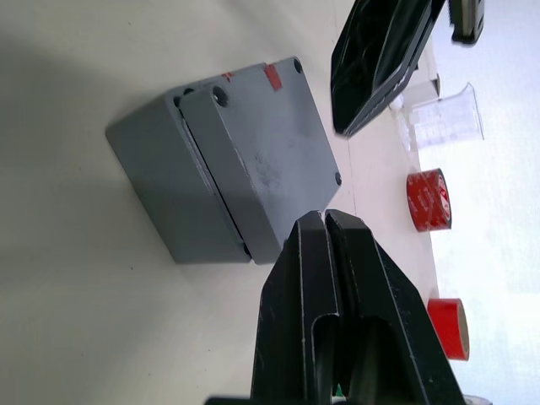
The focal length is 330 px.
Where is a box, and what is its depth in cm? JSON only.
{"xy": [196, 173], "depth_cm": 11.9}
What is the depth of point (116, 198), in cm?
13.0
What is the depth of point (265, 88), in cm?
13.0
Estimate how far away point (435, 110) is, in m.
0.537
